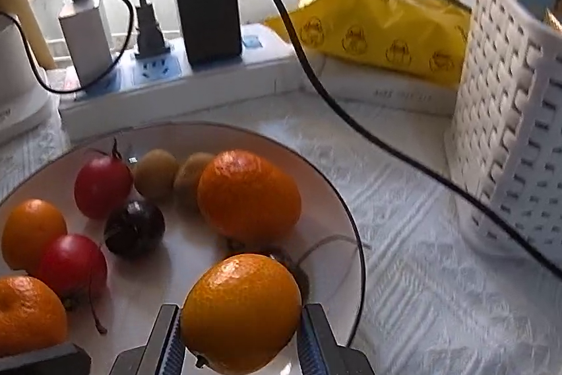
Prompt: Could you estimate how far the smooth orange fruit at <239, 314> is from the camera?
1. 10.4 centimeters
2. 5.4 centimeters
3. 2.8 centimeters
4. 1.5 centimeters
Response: 1.

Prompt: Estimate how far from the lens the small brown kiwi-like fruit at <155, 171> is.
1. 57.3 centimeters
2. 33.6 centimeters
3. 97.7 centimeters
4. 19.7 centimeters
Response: 4.

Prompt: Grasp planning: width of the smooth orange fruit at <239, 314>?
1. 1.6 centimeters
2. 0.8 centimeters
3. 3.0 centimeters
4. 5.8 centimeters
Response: 3.

